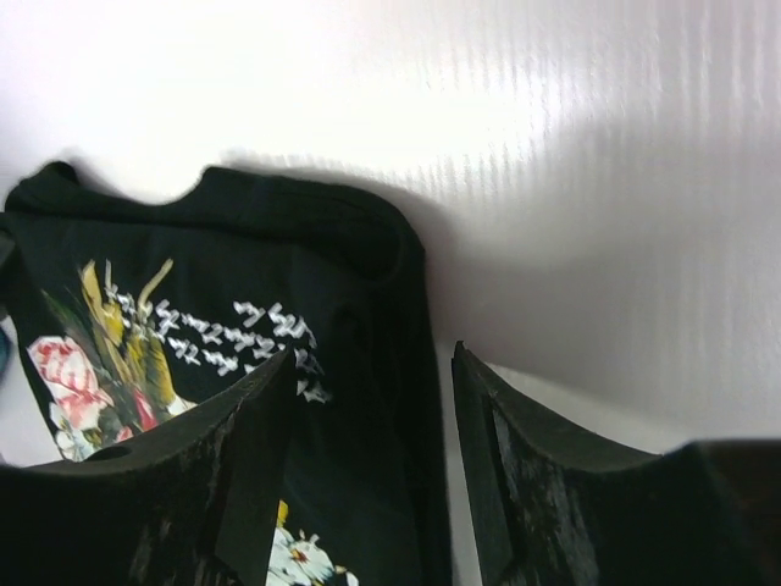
gap fingertips the black t-shirt near (244, 269):
51 mm.
